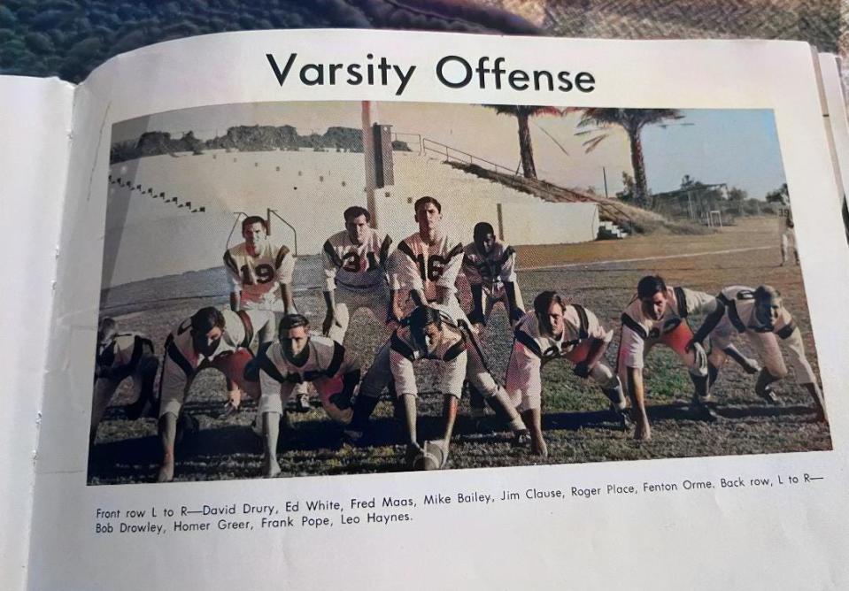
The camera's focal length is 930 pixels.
range to the football team photo: 26.0 centimeters
distance the football team photo located at column 443, row 292 to point column 392, row 479: 5.4 centimeters
point column 683, row 479 observed depth: 24.8 centimeters
point column 163, row 336 depth: 25.3 centimeters
